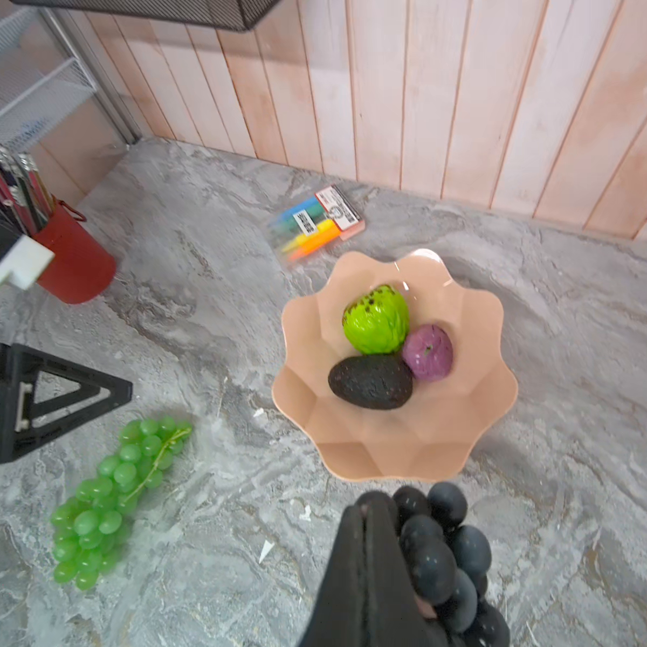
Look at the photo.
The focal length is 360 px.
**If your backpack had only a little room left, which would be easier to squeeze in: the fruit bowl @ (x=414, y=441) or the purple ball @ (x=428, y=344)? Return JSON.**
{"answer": "the purple ball"}

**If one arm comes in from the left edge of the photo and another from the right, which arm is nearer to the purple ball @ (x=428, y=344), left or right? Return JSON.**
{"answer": "right"}

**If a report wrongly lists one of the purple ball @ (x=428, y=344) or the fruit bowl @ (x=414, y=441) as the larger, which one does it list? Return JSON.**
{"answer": "the purple ball"}

